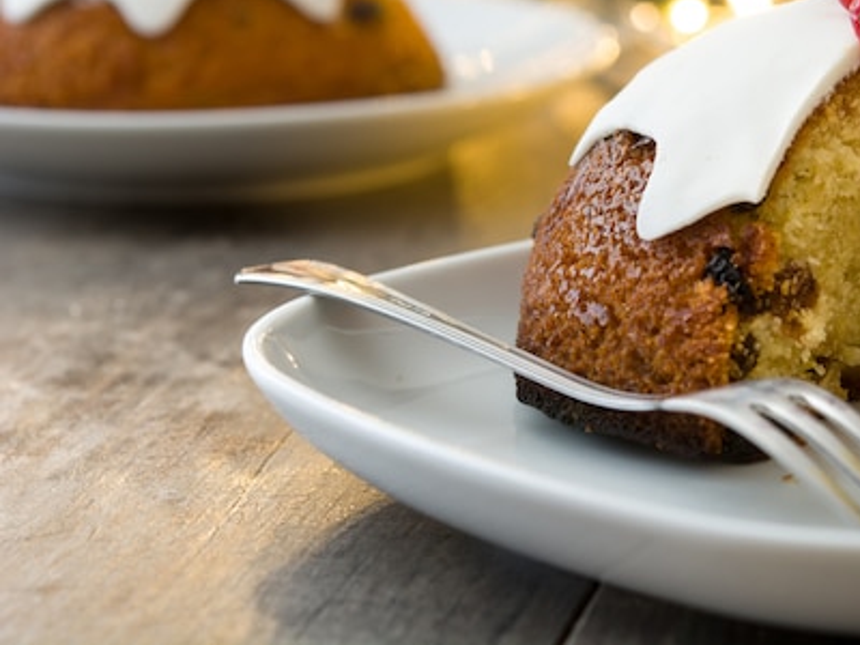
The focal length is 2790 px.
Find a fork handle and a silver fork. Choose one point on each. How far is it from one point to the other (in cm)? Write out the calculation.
Fork handle: pixel (437, 327), depth ≈ 41.8 cm
Silver fork: pixel (744, 403), depth ≈ 37.2 cm
Difference across the image ≈ 4.6 cm
Depth difference = 41.8 - 37.2 = 4.6 cm
Total distance = sqrt(difference across the image^2 + depth difference^2) = sqrt(4.6^2 + 4.6^2) = 6.5 cm
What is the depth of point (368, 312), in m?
0.426
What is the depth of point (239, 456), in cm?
41.7
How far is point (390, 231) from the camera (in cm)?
56.4
